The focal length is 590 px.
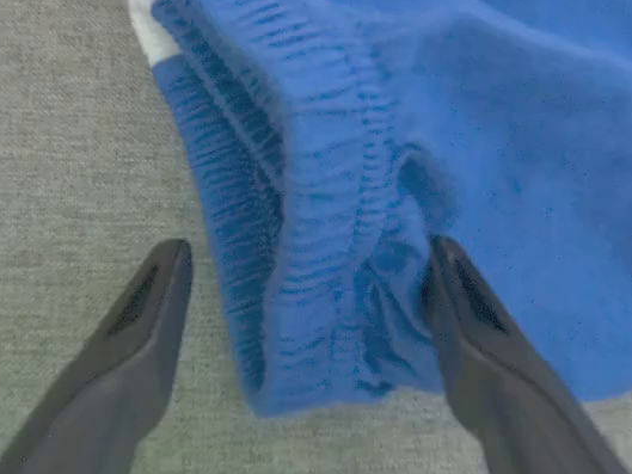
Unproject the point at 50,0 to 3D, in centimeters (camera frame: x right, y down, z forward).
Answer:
(-6.1, -5.4, 12.8)

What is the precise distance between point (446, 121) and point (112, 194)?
0.071 metres

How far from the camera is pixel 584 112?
0.119 metres

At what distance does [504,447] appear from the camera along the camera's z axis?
77 mm

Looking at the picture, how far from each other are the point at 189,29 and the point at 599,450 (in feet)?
0.319

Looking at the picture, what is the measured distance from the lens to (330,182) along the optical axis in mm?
97

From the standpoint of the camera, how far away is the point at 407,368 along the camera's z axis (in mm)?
117

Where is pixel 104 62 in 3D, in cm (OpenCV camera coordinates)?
(-4.8, -4.0, 12.8)

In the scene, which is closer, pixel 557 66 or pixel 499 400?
pixel 499 400

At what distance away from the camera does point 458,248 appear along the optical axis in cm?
10.5

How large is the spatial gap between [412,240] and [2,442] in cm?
8.9

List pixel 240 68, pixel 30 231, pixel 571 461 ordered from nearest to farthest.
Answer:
1. pixel 571 461
2. pixel 240 68
3. pixel 30 231

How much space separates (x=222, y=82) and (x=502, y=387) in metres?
0.072

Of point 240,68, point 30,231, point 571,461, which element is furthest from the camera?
point 30,231

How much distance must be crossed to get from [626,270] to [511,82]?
0.163 ft

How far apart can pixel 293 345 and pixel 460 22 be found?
69mm

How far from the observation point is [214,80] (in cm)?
11.1

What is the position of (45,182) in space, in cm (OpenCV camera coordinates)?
(-5.7, -1.2, 12.1)

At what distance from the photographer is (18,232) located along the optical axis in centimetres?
11.8

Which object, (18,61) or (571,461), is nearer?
(571,461)

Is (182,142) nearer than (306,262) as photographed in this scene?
No

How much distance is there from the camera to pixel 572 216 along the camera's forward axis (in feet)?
0.414

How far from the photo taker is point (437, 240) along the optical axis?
0.107m
